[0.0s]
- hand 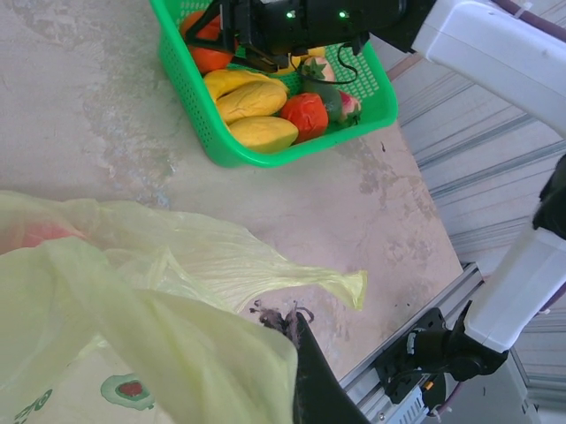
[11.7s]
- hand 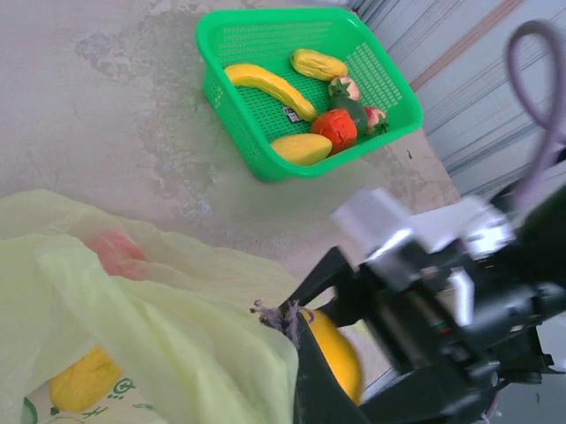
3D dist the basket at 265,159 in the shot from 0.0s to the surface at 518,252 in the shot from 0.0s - 11.7 inches
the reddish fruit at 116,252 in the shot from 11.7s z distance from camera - 13.5 inches
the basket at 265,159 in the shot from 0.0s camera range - 14.9 inches
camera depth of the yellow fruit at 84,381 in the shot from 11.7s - 10.9 inches
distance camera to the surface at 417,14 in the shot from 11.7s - 31.3 inches
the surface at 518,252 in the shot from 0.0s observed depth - 14.9 inches
